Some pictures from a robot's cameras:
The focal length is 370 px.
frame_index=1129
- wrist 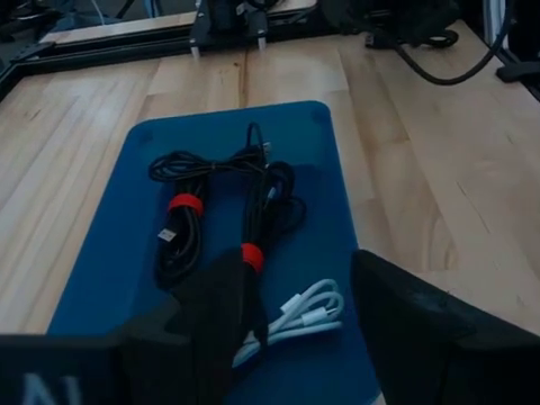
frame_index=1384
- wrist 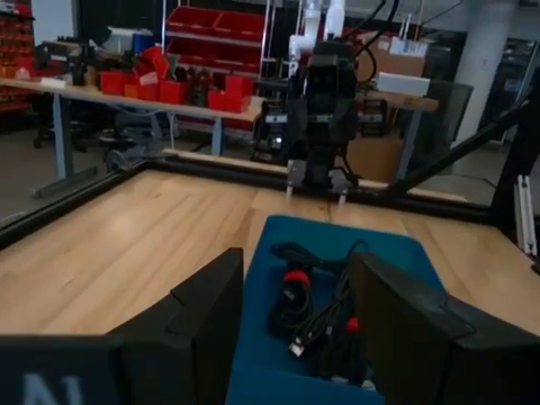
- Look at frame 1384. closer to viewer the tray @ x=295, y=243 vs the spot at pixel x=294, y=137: the tray @ x=295, y=243
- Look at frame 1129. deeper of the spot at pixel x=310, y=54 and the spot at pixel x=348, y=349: the spot at pixel x=310, y=54
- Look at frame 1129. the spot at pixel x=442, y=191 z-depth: 325 millimeters
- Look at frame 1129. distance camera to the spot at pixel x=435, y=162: 352 millimeters
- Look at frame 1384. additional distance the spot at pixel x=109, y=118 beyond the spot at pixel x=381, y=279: 3675 millimeters
